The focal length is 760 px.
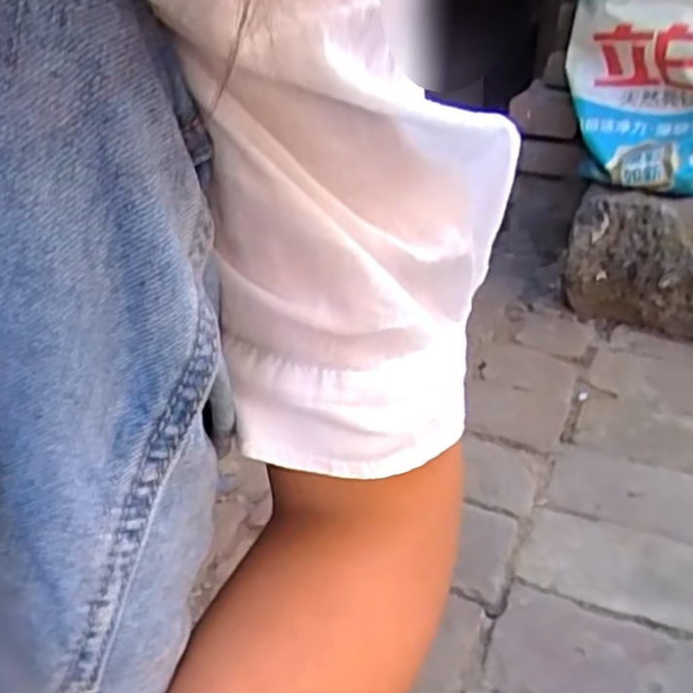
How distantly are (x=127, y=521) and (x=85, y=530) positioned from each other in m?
0.011

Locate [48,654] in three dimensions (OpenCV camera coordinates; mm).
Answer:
(-74, 76, 181)

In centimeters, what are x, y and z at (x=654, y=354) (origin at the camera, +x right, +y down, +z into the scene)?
(41.9, 1.3, 107.0)

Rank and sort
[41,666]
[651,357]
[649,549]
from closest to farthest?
[41,666] < [649,549] < [651,357]

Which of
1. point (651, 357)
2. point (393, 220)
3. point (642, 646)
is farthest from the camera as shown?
point (651, 357)

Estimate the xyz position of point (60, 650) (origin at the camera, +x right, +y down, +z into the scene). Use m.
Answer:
(-0.071, 0.075, 0.182)

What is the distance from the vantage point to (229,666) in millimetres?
230

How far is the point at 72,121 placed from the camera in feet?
0.501

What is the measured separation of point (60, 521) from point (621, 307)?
1.065 meters

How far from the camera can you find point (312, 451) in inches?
8.80

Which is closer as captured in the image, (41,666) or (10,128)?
(10,128)

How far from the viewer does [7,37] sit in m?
0.144

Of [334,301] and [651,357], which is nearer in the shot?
[334,301]

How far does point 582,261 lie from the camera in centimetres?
112.5

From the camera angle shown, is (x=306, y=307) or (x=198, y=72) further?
(x=306, y=307)

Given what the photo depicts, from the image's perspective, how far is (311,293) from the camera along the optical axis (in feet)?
0.687

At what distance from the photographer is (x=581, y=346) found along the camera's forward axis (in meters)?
1.084

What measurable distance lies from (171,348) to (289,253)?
5.0cm

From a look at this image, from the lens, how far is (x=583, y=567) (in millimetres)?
695

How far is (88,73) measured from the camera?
0.503 ft

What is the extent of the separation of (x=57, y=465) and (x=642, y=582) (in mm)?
639

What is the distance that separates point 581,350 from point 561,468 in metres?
0.286

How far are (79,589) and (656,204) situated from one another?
104.2 centimetres
